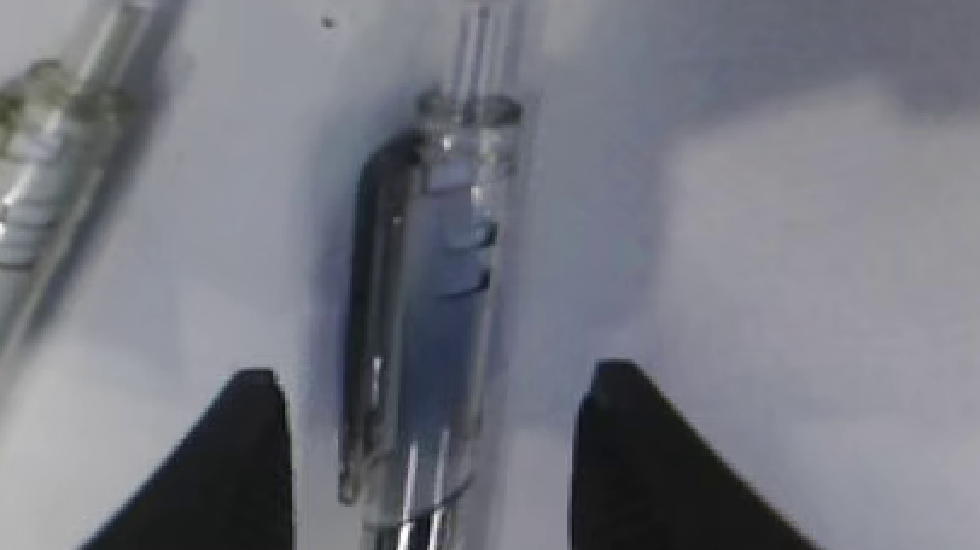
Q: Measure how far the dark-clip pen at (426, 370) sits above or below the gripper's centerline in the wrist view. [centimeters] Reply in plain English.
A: Just 0.2 centimeters up.
